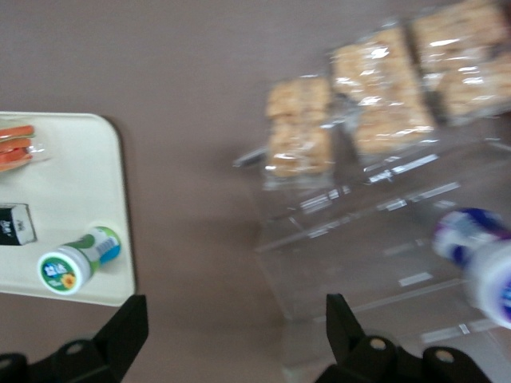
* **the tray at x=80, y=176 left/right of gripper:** Left.
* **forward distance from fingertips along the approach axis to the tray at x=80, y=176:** 248 mm.
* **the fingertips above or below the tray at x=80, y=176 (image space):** Below.
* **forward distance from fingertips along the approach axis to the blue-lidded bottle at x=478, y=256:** 42 mm.
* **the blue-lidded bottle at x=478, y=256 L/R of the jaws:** Right.
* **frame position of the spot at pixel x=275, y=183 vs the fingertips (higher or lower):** Higher.
